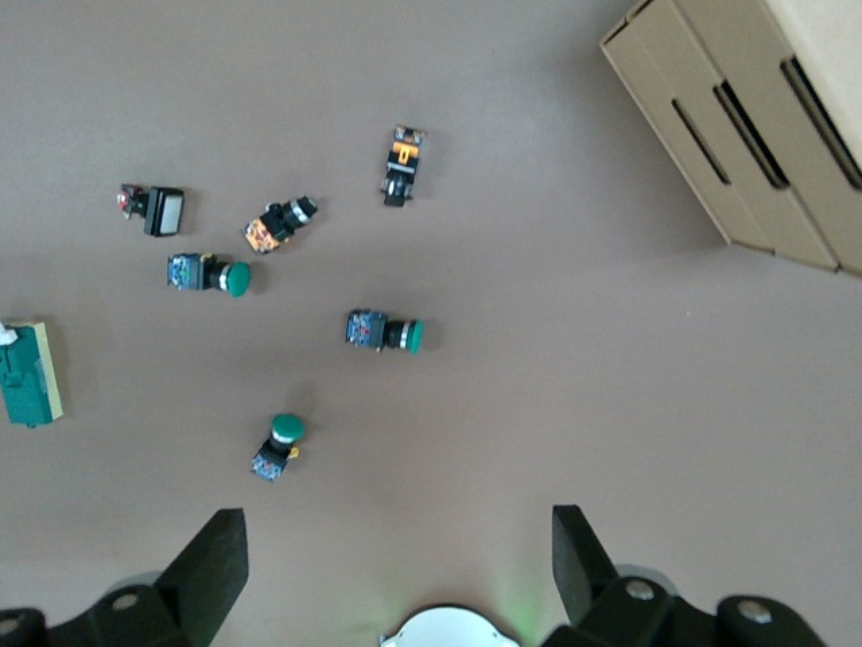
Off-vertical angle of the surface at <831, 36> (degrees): 89°
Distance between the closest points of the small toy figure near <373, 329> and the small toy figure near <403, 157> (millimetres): 112 mm
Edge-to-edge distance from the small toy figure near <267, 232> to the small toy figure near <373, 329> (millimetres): 100 mm
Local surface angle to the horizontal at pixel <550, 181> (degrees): 0°
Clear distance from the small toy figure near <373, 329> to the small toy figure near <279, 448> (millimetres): 120 mm
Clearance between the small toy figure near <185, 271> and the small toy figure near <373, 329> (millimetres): 114 mm
